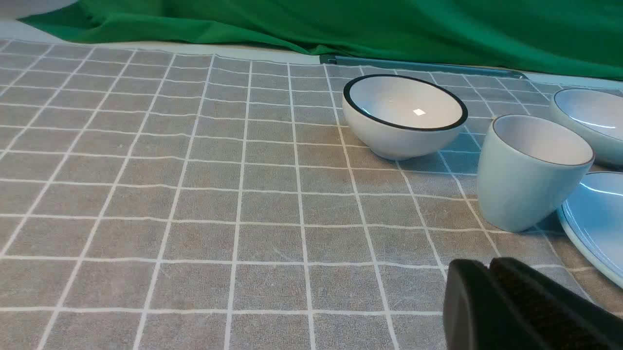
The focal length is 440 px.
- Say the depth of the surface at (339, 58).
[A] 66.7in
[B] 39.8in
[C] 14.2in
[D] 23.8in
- D
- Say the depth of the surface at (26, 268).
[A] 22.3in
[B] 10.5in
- B
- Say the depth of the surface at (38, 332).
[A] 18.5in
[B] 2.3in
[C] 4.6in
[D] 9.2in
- D
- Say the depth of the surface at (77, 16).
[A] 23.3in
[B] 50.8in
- A
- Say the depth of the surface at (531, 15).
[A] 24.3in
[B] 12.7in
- A
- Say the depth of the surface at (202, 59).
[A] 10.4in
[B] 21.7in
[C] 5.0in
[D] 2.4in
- B
